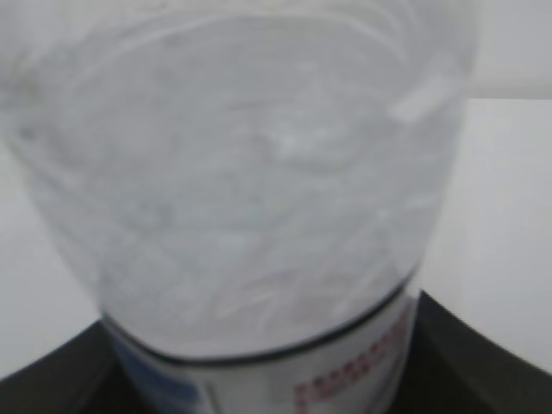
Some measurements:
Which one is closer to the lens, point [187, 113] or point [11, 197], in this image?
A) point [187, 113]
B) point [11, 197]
A

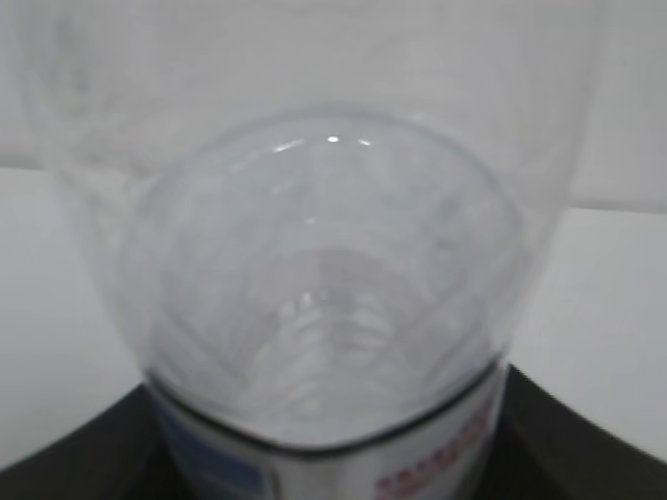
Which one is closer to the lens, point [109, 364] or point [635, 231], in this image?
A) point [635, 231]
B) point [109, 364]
B

